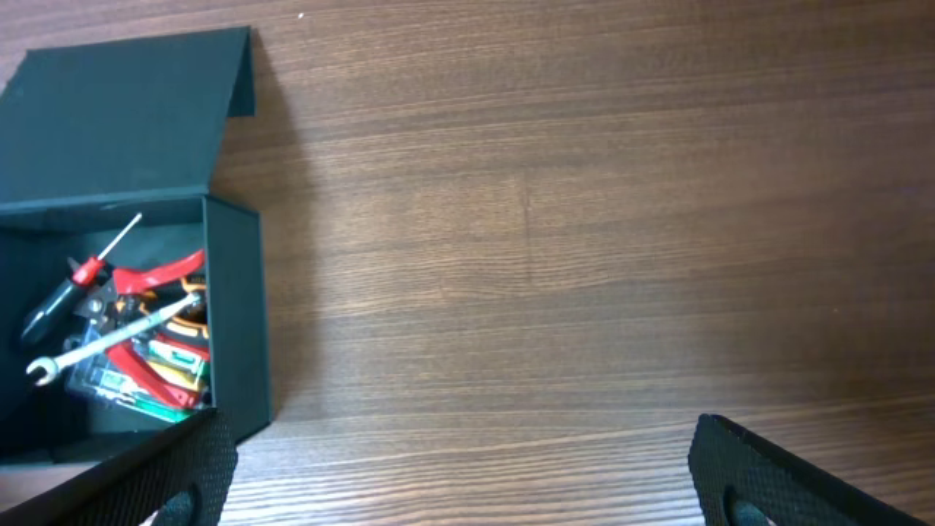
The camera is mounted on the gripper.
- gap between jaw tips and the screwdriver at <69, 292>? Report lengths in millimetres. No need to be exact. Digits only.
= 427
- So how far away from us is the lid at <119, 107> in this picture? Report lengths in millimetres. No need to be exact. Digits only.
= 371
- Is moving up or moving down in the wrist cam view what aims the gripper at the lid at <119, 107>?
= up
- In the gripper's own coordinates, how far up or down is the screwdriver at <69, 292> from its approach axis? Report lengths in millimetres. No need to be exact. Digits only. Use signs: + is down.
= 109
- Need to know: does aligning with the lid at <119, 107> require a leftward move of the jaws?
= Yes
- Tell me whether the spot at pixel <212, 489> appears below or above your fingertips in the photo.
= Below
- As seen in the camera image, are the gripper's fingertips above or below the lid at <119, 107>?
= Below
